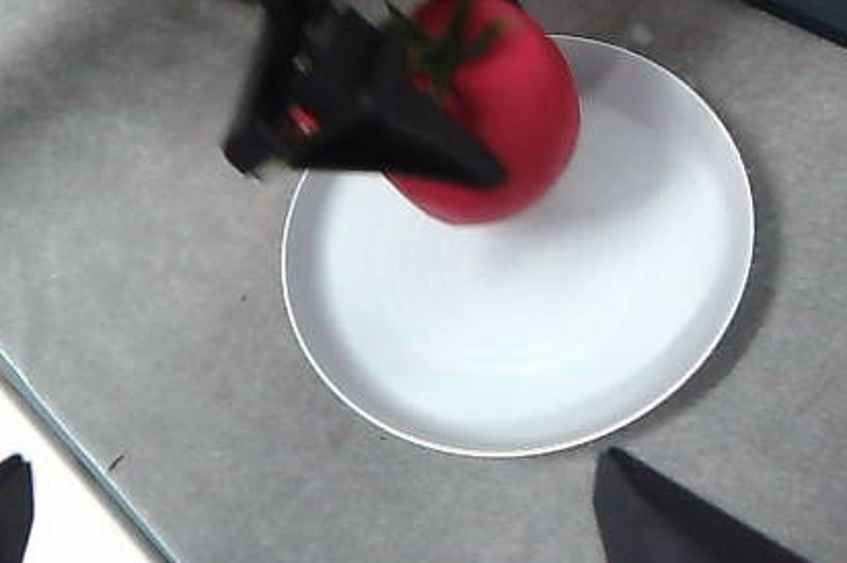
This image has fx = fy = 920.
For a straight-on approach to the tomato at pixel (504, 116), shift the end effector 0.064 metres to the right and 0.003 metres up.
For the fingers to line up with the plate at pixel (568, 323), the hand should shift 0.098 metres to the right.
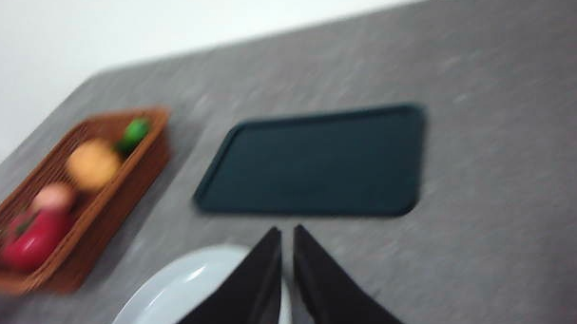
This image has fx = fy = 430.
For a straight-on approach to the shallow round white plate at pixel (164, 311), shift the end effector 0.116 metres to the left and 0.233 metres down.
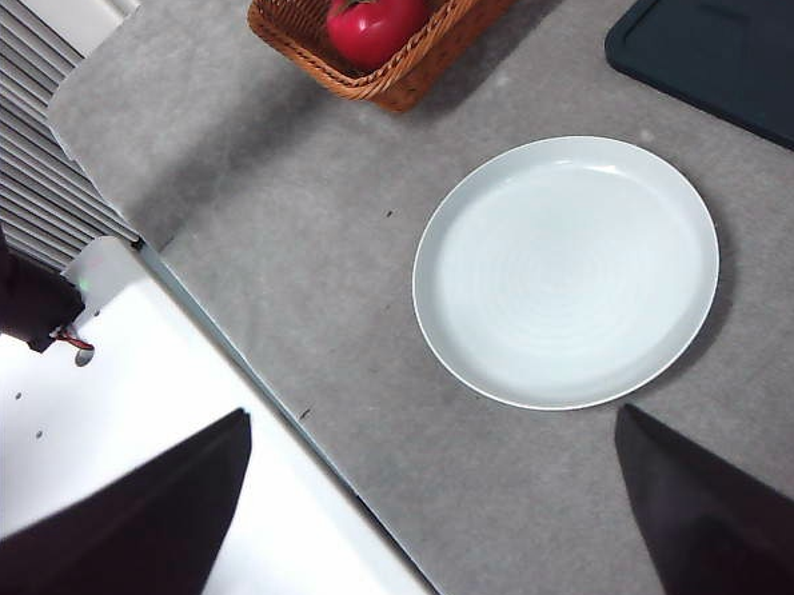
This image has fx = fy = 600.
For a straight-on approach to the basket at pixel (398, 71), shift the end effector 0.025 metres to the left and 0.056 metres up.
